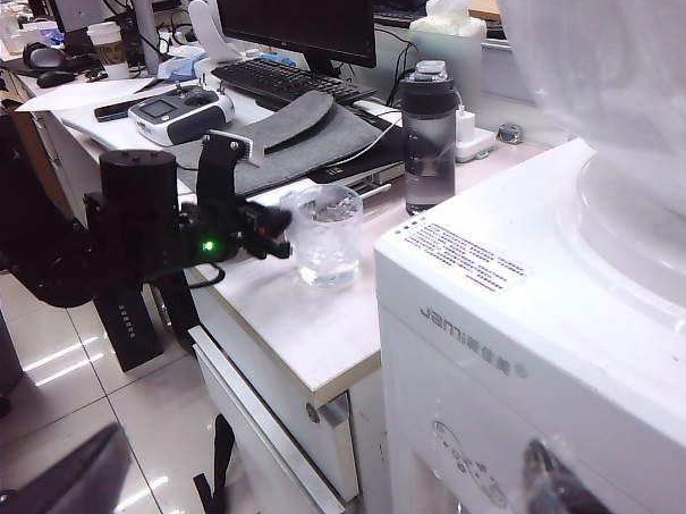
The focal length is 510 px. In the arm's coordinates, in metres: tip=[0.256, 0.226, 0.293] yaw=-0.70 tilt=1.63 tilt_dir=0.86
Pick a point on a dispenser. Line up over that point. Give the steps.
Dispenser: pixel (544, 344)
Where the gripper would land: below the image
Gap right in the image ≈ 0.075 m
Gap up in the image ≈ 0.109 m
Image right, in the arm's axes = (cos(yaw), sin(yaw)) = (cos(-0.70), sin(-0.70)) = (0.765, -0.644)
Image up, in the arm's axes = (-sin(yaw), cos(yaw)) = (0.644, 0.765)
Move = gap right · image right + gap up · image up = 0.075 · (0.765, -0.644) + 0.109 · (0.644, 0.765) = (0.128, 0.035) m
New position = tip + move = (0.256, 0.226) + (0.128, 0.035) = (0.384, 0.261) m
Distance to move = √(0.128² + 0.035²) = 0.133 m
Already lined up (within 0.02 m)? 0.133 ≥ 0.02, so no
